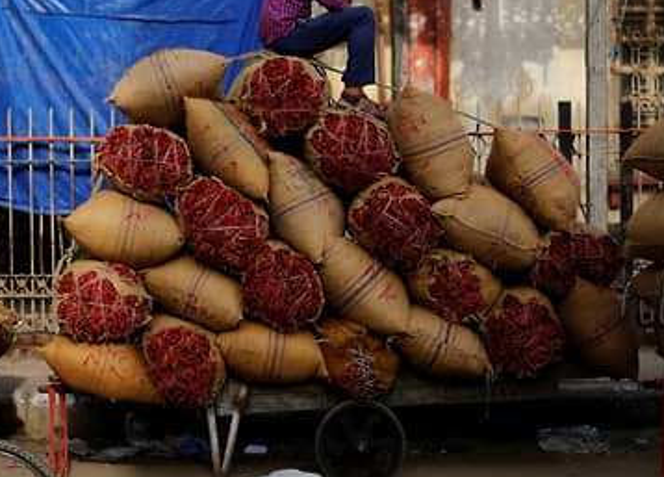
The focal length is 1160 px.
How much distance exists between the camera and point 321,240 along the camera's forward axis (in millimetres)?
6070

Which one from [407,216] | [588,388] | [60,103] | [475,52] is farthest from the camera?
[475,52]

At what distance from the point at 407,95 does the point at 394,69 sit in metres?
6.33

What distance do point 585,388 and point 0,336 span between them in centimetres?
383

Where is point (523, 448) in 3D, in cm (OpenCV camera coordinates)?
(121, 133, 759)

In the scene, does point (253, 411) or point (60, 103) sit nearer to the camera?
point (253, 411)

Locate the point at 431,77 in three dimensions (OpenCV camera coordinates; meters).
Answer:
(1.07, -1.77, 12.77)

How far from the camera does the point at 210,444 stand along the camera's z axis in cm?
644

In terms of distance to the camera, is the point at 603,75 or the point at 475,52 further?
the point at 475,52

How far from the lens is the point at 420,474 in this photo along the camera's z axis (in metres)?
6.81

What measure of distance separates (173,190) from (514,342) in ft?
6.35

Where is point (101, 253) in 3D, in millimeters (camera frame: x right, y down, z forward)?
(-1201, 78, 5963)

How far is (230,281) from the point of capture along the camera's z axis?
6.07 meters

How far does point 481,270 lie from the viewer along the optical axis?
20.4 feet

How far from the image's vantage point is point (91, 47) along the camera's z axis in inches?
381

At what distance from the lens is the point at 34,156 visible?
888cm

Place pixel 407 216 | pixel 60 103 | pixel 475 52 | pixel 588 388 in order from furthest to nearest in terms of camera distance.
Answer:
pixel 475 52
pixel 60 103
pixel 588 388
pixel 407 216

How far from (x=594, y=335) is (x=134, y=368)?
2430mm

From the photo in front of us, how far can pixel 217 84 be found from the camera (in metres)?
6.37

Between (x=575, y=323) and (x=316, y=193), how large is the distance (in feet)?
5.07

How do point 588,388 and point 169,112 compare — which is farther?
point 588,388

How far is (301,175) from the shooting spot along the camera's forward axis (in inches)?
243

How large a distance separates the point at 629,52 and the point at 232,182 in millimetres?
8583
